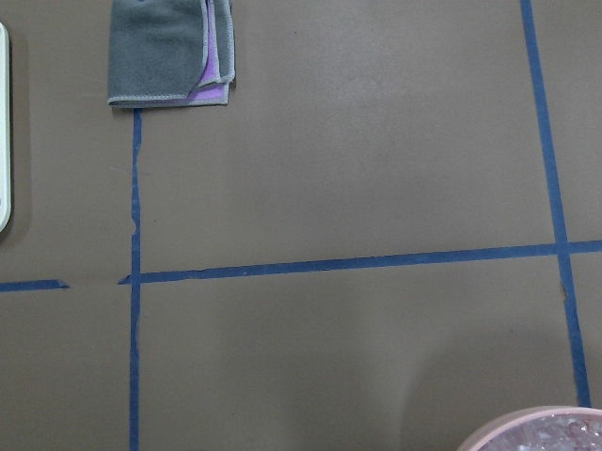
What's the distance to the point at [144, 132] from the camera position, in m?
The point at [144, 132] is at a depth of 0.462m.
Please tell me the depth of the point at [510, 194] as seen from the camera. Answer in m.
The point at [510, 194] appears at a camera distance of 0.400m.
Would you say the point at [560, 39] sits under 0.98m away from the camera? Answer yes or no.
Yes
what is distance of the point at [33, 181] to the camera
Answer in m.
The range from the camera to the point at [33, 181] is 0.473m.
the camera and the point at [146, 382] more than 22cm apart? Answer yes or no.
Yes
